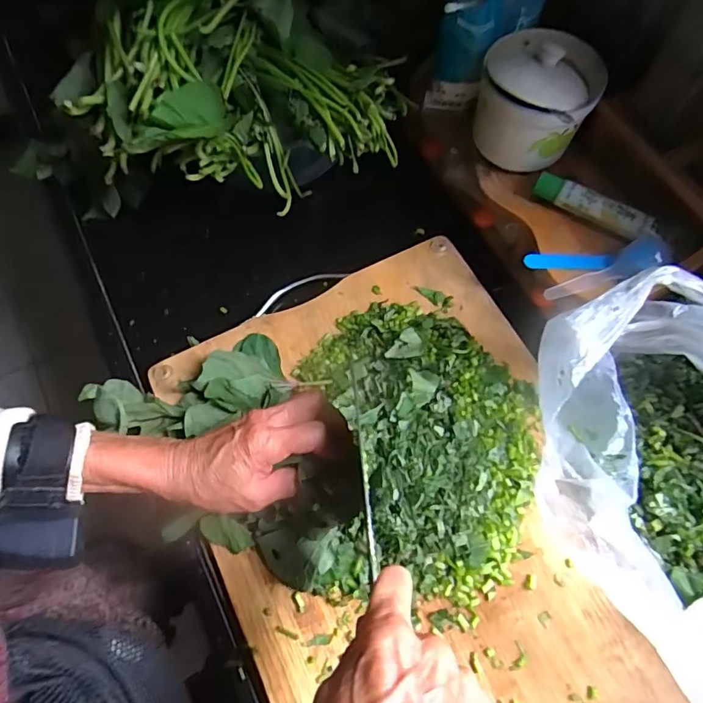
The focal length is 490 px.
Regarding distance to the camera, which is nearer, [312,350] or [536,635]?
[536,635]

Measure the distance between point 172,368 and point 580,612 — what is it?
0.400 meters

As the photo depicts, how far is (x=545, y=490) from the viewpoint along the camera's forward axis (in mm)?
291

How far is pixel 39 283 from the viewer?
1.815 meters

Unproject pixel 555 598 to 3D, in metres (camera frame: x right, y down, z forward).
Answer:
(0.159, 0.193, 0.383)

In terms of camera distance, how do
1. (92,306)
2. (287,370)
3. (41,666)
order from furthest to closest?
(92,306), (287,370), (41,666)

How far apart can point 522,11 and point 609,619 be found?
0.513m

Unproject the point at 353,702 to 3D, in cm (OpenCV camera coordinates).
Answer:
(0.1, 14.1, 19.7)

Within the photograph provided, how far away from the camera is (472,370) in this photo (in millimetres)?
430

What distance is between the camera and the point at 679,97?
39.3 cm

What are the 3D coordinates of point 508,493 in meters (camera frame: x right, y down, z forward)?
(0.125, 0.114, 0.392)

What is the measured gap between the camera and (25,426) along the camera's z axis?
0.308 m

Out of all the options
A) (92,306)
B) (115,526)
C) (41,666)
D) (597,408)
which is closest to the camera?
(41,666)

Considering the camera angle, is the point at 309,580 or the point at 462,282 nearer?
the point at 309,580

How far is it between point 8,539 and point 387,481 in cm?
24.3

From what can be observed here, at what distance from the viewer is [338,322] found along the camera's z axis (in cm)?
47.7

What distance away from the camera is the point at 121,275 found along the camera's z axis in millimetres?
514

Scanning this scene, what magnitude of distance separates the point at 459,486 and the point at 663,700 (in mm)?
214

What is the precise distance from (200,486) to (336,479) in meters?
0.092

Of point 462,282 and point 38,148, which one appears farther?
point 38,148

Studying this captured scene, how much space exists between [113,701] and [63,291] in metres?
1.881

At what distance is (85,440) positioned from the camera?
322mm

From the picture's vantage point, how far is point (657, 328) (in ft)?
1.200
